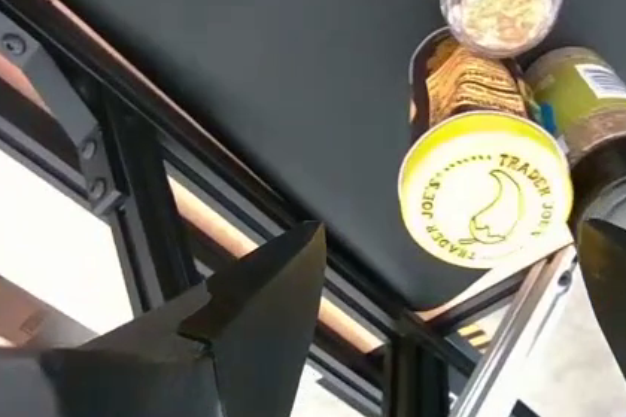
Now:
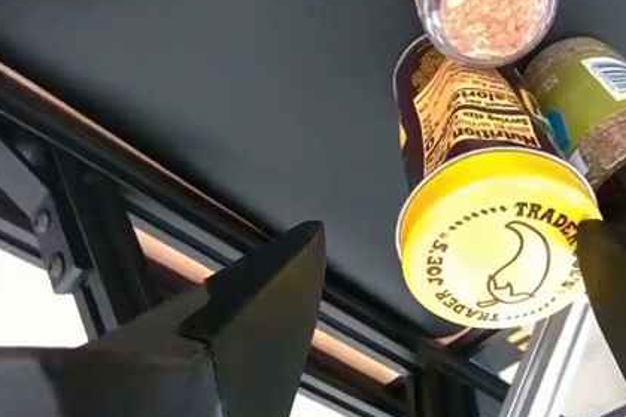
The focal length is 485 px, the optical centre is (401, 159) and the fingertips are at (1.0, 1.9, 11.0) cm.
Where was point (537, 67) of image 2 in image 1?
[537, 68]
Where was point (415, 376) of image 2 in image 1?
[394, 344]
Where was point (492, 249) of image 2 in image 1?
[476, 192]
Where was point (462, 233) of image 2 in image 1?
[453, 174]
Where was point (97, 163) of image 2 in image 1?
[139, 107]
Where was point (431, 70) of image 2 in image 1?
[445, 56]
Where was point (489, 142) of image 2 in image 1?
[485, 108]
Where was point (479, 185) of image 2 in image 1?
[471, 137]
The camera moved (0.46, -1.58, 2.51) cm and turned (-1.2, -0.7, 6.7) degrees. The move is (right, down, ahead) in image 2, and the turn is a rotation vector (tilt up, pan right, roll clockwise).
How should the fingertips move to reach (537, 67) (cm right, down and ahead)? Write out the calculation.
Match in image 1: (537, 68)
Lens distortion: small
Without the rotation = (537, 68) rotated by (1.2, 0.7, -6.7) degrees = (532, 41)
Shift in y = 41 - 67 = -26 px
Pixels from centre = 41 - 159 = -118 px
Depth = (focal length * move down - pixels from centre * move ahead) / shift = (485 * (-1.58) - (-118) * 2.51) / (-26) = (-766.3 - (-296.18)) / (-26) = -470.12 / (-26) = 18.1 cm
Right of the camera = (x - centre x) * depth / focal length = (537 - 401) * 18.1 / 485 = 5.1 cm
Down from the camera = (y - centre y) * depth / focal length = (67 - 159) * 18.1 / 485 = -3.4 cm
Offset = (right, down, depth) - fingertips = (5.1, -3.4, 18.1) - (1.0, 1.9, 11.0) = (4.1, -5.3, 7.1) cm
Is that point where the fingertips would close? no
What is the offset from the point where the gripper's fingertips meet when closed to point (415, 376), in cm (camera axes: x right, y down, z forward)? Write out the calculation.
Match in image 1: (394, 344)
Lens distortion: small
Without the rotation = (394, 344) rotated by (1.2, 0.7, -6.7) degrees = (421, 332)
Shift in y = 332 - 376 = -44 px
Pixels from centre = 332 - 159 = 173 px
Depth = (focal length * move down - pixels from centre * move ahead) / shift = (485 * (-1.58) - 173 * 2.51) / (-44) = (-766.3 - 434.23) / (-44) = -1200.53 / (-44) = 27.3 cm
Right of the camera = (x - centre x) * depth / focal length = (415 - 401) * 27.3 / 485 = 0.8 cm
Down from the camera = (y - centre y) * depth / focal length = (376 - 159) * 27.3 / 485 = 12.2 cm
Offset = (right, down, depth) - fingertips = (0.8, 12.2, 27.3) - (1.0, 1.9, 11.0) = (-0.2, 10.3, 16.3) cm
Is that point where the fingertips would close? no
